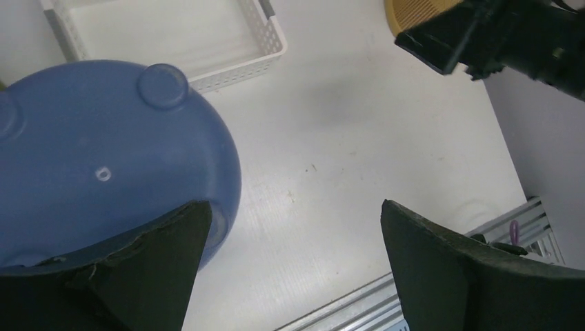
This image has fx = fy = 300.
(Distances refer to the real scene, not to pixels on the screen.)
the spot at pixel (112,35)–the spot at pixel (390,129) distance = 522 mm.
lens-to-spot at pixel (316,233) distance = 540 mm.
the spot at pixel (112,35) distance to camera = 478 mm.
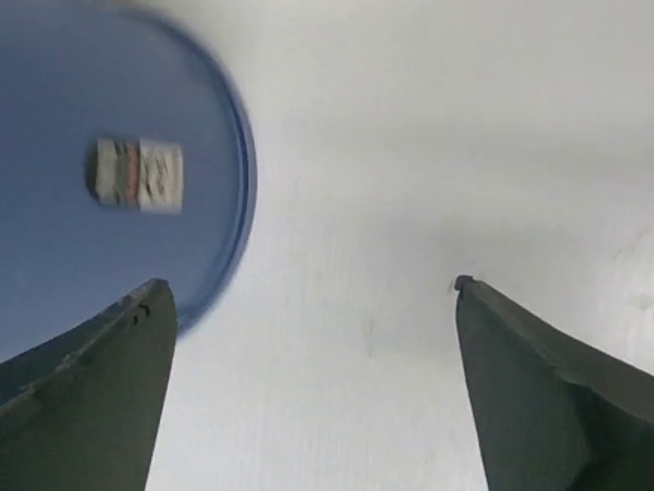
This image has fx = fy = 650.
the spot at pixel (338,33)–the spot at pixel (549,488) distance = 326 mm.
lens-to-spot at pixel (549,488) distance = 95 mm.
the spot at pixel (219,38) distance to camera = 403 mm.
